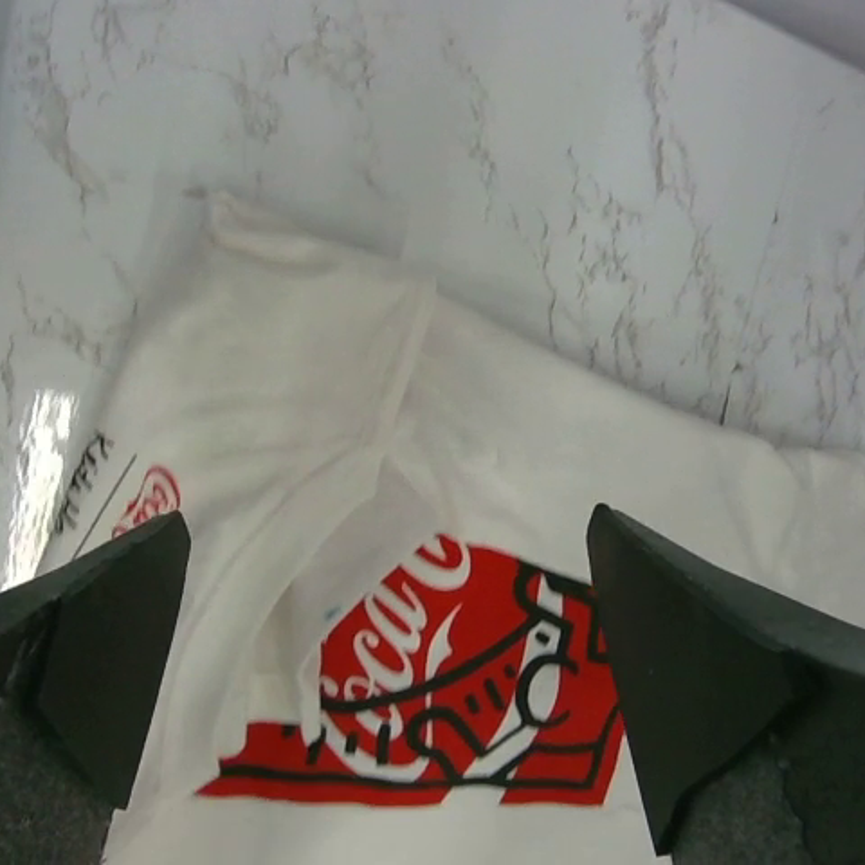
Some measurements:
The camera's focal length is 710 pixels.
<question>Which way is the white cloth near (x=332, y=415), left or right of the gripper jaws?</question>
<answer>left</answer>
